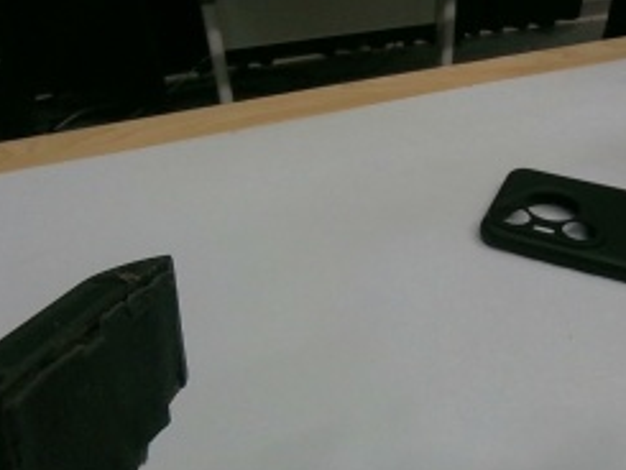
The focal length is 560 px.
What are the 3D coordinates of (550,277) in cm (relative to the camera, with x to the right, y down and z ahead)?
(11.9, 2.1, 26.4)

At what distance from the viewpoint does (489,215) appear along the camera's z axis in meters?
0.291

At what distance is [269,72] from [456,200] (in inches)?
78.05

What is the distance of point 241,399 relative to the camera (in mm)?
225

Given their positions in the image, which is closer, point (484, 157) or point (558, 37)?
point (484, 157)

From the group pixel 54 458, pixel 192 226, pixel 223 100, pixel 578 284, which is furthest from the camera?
pixel 223 100

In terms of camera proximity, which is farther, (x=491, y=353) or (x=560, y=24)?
(x=560, y=24)

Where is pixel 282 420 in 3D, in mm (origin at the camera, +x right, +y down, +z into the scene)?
(-11, 71, 215)

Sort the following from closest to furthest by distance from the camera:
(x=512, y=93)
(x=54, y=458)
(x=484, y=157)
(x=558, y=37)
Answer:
(x=54, y=458) < (x=484, y=157) < (x=512, y=93) < (x=558, y=37)

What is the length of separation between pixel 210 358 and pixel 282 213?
0.111 metres

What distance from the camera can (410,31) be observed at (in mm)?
2171

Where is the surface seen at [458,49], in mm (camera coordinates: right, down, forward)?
(621, -785, 2323)

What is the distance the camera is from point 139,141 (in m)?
0.459

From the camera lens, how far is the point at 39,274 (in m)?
0.302

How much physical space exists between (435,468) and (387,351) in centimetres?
5.9

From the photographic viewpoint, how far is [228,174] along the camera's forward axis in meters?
0.368

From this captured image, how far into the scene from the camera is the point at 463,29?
2.370 m

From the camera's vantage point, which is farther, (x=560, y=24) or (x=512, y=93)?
(x=560, y=24)

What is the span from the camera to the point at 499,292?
259 mm

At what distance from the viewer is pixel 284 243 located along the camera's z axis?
0.305 metres

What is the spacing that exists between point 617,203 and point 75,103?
1.891 meters

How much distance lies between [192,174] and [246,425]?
198mm

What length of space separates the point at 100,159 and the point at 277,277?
18.0 centimetres
